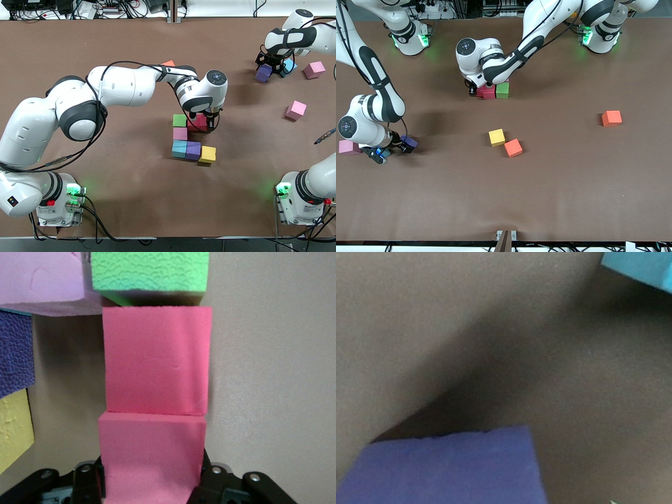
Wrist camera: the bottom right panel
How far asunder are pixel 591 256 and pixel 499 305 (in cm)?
3.3

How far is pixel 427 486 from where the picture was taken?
0.13 metres

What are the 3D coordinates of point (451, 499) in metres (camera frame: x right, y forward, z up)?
(-0.014, 0.126, -0.031)

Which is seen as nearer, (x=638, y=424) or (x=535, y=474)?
(x=535, y=474)

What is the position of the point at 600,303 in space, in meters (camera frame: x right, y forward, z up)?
(0.030, 0.159, 0.024)

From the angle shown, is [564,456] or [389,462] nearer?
[389,462]

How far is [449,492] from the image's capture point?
130 millimetres

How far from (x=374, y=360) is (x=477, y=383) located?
1.39 inches

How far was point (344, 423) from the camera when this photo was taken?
0.554ft

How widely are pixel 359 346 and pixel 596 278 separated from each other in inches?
3.15

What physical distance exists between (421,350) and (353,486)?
0.160ft

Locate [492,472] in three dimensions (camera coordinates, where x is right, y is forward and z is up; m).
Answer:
(-0.003, 0.139, -0.026)

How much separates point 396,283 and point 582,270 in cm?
5.9

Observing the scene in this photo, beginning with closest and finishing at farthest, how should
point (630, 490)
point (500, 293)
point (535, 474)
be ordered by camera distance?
point (535, 474) < point (500, 293) < point (630, 490)

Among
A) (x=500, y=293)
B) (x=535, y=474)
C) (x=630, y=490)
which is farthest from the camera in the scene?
(x=630, y=490)

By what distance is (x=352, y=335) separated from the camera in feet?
0.52

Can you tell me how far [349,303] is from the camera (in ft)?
0.51

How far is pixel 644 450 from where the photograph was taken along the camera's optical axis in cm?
17.5

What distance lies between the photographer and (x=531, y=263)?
154 mm

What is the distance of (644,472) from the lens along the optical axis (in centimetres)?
17.8

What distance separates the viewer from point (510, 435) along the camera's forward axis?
16.4cm

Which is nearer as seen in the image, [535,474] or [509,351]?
[535,474]
